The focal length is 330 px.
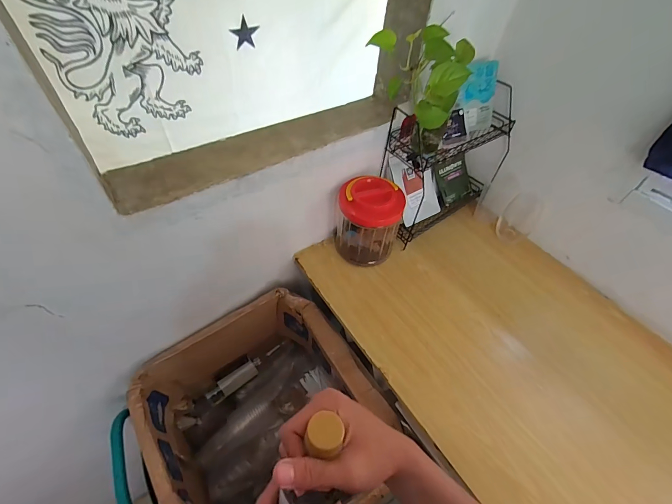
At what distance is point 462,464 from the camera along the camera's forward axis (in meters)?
0.548

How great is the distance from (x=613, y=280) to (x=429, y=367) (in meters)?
0.501

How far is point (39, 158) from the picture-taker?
36.8cm

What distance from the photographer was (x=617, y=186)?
0.665m

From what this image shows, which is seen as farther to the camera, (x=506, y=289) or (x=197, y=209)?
(x=506, y=289)

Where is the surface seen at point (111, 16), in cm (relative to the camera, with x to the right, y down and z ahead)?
(-37.3, -39.1, 54.7)

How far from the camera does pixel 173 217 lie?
52.1 cm

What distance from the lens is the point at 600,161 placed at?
708 mm

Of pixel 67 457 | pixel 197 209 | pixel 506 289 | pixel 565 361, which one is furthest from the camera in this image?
pixel 67 457

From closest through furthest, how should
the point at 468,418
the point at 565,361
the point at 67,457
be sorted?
1. the point at 468,418
2. the point at 565,361
3. the point at 67,457

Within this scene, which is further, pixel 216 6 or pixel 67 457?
pixel 67 457

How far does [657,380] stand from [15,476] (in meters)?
1.692

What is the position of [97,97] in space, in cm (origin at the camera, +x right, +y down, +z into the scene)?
(-43.5, -28.2, 60.1)

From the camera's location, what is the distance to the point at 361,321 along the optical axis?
2.292 ft

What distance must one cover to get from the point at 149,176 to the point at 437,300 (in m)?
0.619

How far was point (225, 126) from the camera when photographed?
793 millimetres

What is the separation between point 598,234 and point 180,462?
1075mm

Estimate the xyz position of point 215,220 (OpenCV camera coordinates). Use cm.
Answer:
(-20.9, -5.4, 56.9)

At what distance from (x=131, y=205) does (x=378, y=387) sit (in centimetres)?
59.5

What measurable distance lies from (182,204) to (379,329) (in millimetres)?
445

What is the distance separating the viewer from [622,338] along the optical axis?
2.226 feet

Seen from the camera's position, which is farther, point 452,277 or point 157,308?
point 452,277

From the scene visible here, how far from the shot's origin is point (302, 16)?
0.712m
